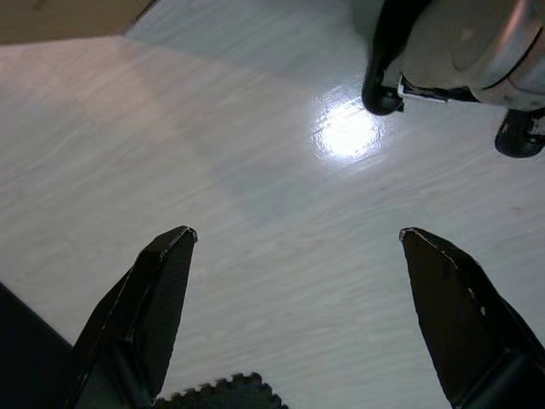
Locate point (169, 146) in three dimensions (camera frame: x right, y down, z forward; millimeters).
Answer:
(-188, -102, 614)

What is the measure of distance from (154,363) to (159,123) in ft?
1.881

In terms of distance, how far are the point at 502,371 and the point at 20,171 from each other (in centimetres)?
80.3

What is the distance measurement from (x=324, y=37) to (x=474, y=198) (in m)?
0.377

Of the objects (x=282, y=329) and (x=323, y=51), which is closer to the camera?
(x=323, y=51)

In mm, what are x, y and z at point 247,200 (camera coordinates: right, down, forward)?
(-52, -6, 652)

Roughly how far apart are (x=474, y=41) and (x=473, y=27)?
11mm

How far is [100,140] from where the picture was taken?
61.7 centimetres

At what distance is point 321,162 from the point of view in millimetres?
608

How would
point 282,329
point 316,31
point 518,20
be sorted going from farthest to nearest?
point 282,329, point 316,31, point 518,20

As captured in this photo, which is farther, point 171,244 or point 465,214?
point 465,214

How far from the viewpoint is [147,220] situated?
2.261ft

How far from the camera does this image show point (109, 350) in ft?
0.211

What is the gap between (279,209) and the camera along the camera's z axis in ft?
2.144

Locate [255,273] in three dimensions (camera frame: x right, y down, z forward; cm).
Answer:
(-4.2, 14.6, 72.2)

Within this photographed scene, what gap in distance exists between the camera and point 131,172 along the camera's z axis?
25.31 inches

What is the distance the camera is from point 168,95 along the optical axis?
573 millimetres

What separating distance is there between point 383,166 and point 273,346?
48.9cm

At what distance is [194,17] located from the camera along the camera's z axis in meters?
0.514

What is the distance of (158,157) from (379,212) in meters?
0.414

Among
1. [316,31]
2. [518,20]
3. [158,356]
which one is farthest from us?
[316,31]

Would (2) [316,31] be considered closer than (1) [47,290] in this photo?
Yes

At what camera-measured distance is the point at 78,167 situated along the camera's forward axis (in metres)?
0.646
